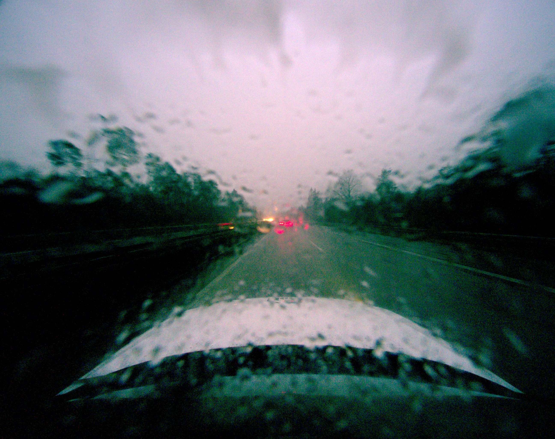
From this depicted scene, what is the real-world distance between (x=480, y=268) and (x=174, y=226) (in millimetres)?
9703

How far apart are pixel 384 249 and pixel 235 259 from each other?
1545 centimetres

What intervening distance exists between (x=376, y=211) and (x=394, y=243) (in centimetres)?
318

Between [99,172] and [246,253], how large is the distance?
39144mm

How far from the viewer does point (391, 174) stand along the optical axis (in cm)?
1833

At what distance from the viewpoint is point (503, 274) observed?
17.8 ft

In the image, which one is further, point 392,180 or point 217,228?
point 392,180

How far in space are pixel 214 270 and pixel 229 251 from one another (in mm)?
3942

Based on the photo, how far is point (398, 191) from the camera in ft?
60.1

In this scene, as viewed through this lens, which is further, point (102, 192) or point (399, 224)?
point (102, 192)

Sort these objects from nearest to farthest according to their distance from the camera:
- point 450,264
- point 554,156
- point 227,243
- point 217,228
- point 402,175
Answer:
point 450,264 → point 227,243 → point 217,228 → point 402,175 → point 554,156

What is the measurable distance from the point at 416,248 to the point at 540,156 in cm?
2153

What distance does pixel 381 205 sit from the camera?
18904mm

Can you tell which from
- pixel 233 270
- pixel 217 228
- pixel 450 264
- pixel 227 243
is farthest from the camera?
pixel 217 228

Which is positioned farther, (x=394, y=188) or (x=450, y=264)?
(x=394, y=188)

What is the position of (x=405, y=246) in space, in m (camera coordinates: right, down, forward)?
(10.83, 2.46, 18.13)

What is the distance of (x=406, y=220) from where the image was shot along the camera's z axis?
1817 cm

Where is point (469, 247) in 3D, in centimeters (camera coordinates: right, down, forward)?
(965, 148, 1064)

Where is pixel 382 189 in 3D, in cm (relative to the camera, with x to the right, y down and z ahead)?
(917, -259, 1879)

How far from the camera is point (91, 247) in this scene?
4.37 m

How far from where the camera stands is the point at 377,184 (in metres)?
18.9

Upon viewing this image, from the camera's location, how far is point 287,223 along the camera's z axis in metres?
25.5

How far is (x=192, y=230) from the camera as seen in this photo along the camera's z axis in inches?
362
